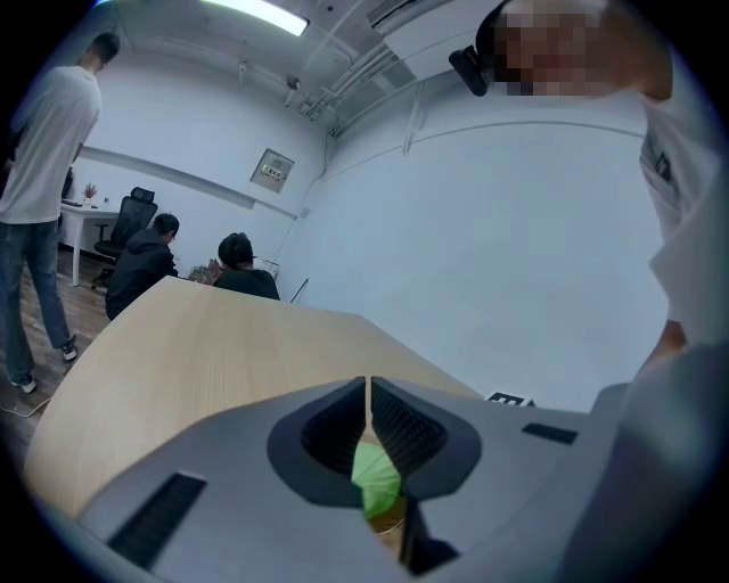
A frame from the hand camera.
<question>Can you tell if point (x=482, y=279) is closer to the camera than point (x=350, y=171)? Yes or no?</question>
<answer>Yes.</answer>
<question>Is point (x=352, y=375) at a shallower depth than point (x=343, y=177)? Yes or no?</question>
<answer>Yes.</answer>
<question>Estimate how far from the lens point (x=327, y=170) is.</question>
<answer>Close to 7.6 feet.</answer>
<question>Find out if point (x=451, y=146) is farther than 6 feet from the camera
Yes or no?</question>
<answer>No.</answer>
